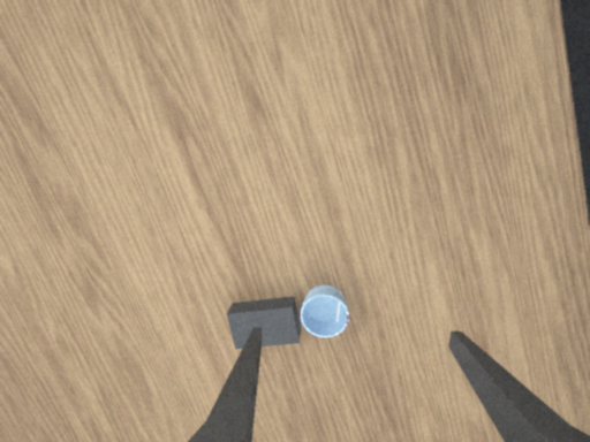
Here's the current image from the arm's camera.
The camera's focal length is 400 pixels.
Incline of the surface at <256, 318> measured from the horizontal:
0 deg
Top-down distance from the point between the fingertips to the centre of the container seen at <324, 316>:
6.4 cm
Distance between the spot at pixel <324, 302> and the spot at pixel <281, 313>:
3.2 cm
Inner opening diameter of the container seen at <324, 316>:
3.0 cm
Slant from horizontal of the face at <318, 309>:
0 deg
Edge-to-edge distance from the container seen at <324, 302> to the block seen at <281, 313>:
0.5 cm
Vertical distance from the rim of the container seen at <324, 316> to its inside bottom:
1.5 cm
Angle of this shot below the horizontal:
72 deg
